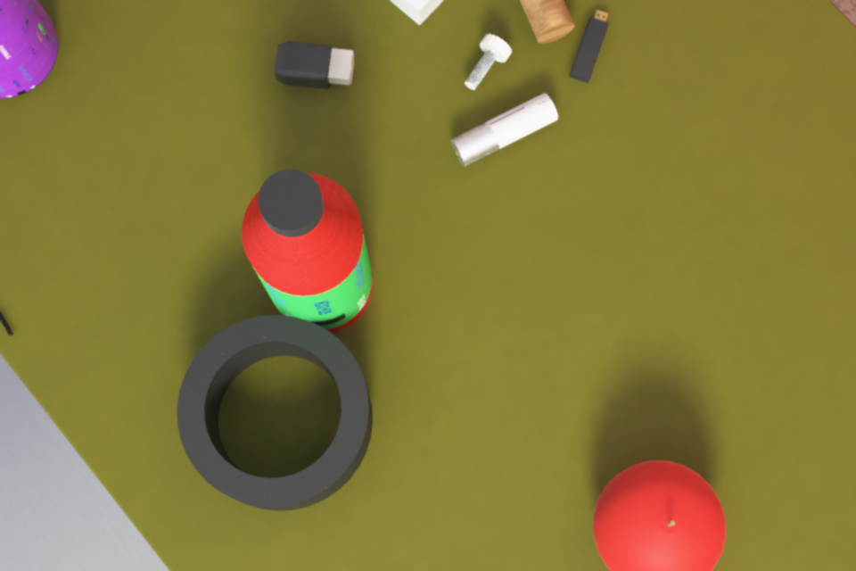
**Which is more close to camera, the bottle at (308,249) or the spot at pixel (214,231)?**
the bottle at (308,249)

**Which one is closer to the lens, the battery at (504,129) or the spot at pixel (46,443), in this image?**
the battery at (504,129)

**Not the pixel distance, the real one: how far is the battery at (504,129) from the plug at (313,65)?**
approximately 12.3 centimeters

**Quick one: depth of the plug at (313,65)?**
approximately 80.3 centimeters

**the depth at the spot at pixel (301,302)?**
approximately 69.8 centimeters

